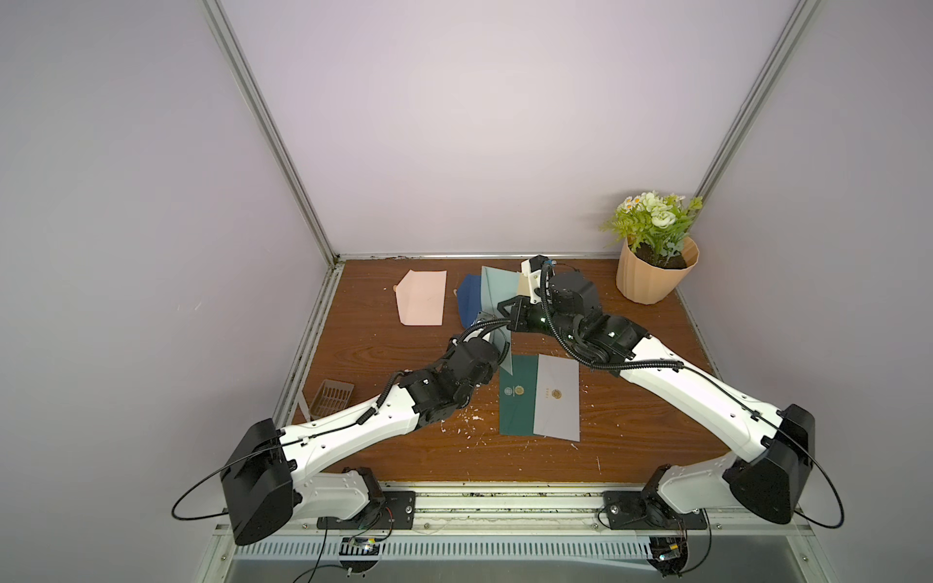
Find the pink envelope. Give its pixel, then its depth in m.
(421, 295), 1.129 m
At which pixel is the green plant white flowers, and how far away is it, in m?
(655, 222), 0.899 m
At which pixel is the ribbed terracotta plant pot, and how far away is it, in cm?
(642, 282), 100.9 cm
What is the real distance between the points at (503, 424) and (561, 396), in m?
0.168
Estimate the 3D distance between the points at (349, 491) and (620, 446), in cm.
60.5
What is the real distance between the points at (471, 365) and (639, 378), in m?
0.251
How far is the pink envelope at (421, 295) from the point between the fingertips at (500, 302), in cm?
45.7
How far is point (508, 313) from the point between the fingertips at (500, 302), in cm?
4.3
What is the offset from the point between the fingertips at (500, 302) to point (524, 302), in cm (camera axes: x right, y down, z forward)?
3.6, -0.4, -10.2
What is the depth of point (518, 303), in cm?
63.6
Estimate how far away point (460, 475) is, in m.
0.800
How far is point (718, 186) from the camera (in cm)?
100.5
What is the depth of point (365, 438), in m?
0.485
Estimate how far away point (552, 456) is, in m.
0.821
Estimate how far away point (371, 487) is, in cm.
65.8
